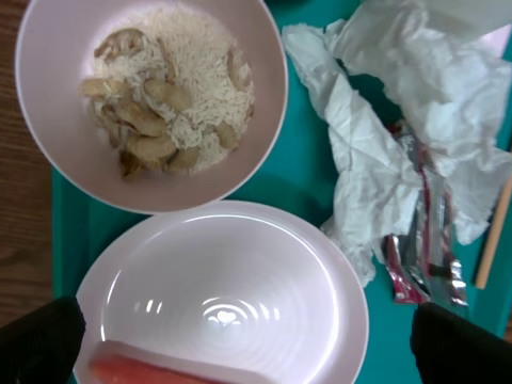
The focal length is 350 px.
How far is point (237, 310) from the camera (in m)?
0.233
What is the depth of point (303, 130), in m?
0.212
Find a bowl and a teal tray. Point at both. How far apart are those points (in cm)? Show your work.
Bowl: pixel (66, 27), depth ≈ 15.7 cm
Teal tray: pixel (291, 186), depth ≈ 21.9 cm
Gap in the image plane ≈ 13.1 cm
Depth gap = 21.9 − 15.7 = 6.2 cm
Total distance = √(gap in the image plane² + depth gap²) = √(13.1² + 6.2²) = 14.5 cm
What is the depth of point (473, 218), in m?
0.171
